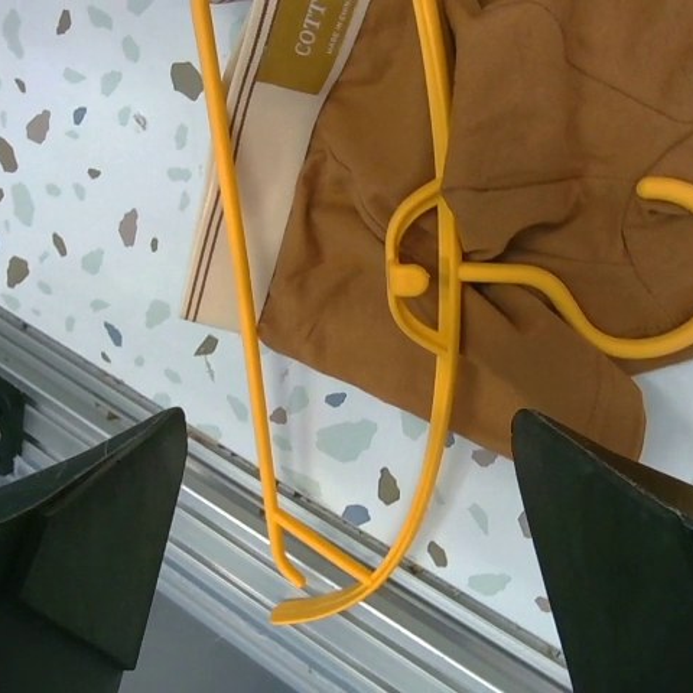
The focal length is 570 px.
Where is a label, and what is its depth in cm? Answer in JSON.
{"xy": [308, 28], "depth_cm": 18.4}
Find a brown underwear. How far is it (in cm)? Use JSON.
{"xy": [591, 97], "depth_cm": 17.4}
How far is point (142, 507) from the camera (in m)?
0.118
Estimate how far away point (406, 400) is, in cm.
24.3
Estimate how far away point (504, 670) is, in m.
0.268
